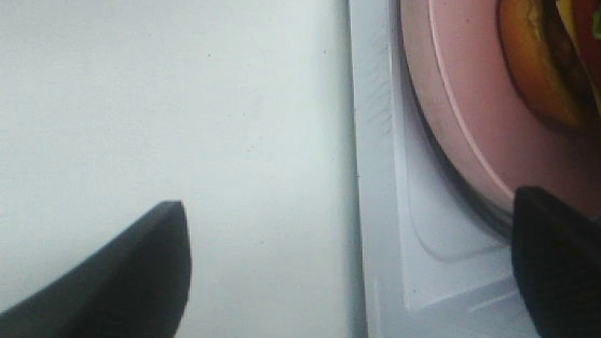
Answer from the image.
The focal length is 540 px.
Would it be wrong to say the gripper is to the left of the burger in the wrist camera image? no
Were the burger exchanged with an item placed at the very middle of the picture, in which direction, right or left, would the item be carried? right
